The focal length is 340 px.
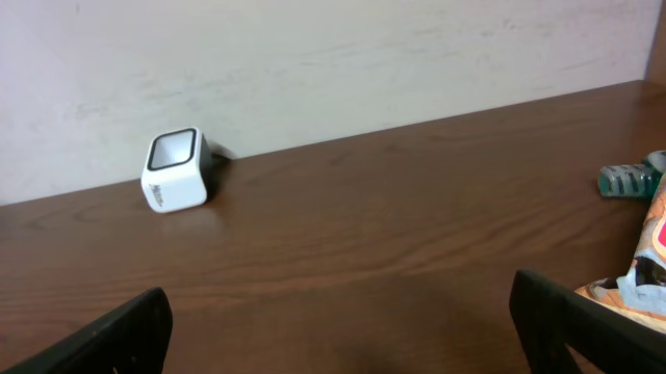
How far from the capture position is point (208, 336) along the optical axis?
302 mm

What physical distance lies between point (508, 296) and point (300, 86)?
431 mm

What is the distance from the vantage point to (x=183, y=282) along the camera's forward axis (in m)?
0.37

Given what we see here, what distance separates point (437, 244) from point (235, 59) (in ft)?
1.36

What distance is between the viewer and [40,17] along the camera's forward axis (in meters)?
0.50

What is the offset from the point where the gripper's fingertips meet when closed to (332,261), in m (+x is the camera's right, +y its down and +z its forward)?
(0.003, 0.045, 0.261)

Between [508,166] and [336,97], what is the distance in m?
0.29

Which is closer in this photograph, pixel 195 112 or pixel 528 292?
pixel 528 292

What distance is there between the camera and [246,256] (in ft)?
1.27

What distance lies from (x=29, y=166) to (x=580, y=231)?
856 millimetres

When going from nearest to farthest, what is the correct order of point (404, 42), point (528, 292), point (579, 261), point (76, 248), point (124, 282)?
1. point (528, 292)
2. point (579, 261)
3. point (124, 282)
4. point (76, 248)
5. point (404, 42)

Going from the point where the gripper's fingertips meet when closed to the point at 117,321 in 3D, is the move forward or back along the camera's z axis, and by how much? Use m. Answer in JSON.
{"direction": "back", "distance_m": 0.019}

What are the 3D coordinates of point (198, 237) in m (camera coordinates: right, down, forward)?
(-0.171, 0.067, 0.437)

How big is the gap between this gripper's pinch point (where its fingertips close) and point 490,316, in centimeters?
22.7

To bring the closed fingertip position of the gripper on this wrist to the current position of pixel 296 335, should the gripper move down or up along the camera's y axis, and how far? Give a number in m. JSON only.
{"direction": "down", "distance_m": 0.093}

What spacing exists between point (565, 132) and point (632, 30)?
0.763ft

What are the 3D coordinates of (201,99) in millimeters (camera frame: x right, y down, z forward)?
(-216, -145, 566)

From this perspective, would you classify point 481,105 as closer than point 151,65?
No

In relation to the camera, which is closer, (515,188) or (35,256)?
(515,188)

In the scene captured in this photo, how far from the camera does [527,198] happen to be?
0.38 m

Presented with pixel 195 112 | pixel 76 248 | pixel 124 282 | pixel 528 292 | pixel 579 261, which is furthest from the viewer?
pixel 195 112

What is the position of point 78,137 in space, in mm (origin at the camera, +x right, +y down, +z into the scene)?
(-444, -85, 591)

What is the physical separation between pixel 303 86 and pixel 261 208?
0.22 meters

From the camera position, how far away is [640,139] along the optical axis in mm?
437

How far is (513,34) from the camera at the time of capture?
0.54 m

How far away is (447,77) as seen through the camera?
0.57 m

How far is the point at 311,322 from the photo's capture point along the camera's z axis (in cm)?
29.6
